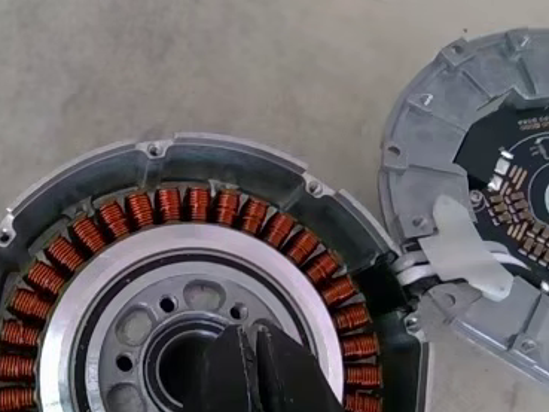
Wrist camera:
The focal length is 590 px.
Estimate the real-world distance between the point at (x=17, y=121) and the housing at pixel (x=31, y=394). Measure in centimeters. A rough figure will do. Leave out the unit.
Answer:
7
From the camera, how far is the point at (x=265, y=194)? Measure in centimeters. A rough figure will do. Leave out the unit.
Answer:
13
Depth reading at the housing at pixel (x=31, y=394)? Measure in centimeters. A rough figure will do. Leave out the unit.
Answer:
10
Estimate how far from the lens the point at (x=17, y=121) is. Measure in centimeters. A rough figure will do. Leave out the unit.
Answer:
14
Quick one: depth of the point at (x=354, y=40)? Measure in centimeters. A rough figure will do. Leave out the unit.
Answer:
18
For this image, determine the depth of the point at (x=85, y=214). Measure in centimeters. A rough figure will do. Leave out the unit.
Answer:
11
